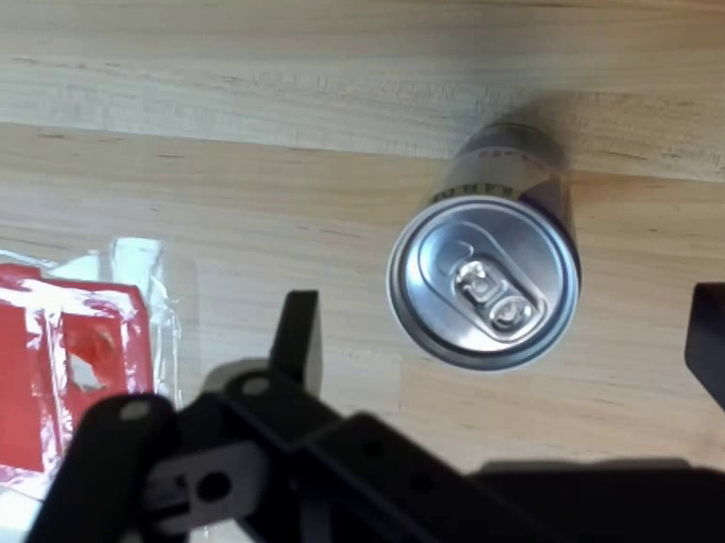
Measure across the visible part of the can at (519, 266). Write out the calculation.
Actual size ≈ 4.8 cm
Endpoints: (429, 202), (575, 306)
Apparent size = √((575 - 429)² + (306 - 202)²) = 179 px
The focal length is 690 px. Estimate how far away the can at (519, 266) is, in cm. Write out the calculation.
Distance = focal length × actual size / apparent size = 690 × 4.8 / 179 = 18.5 cm
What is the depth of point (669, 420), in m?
0.323
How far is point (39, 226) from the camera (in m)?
0.380
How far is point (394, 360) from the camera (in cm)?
34.9
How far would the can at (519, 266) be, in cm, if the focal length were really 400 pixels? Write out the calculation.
Distance = focal length × actual size / apparent size = 400 × 4.8 / 179 = 10.7 cm
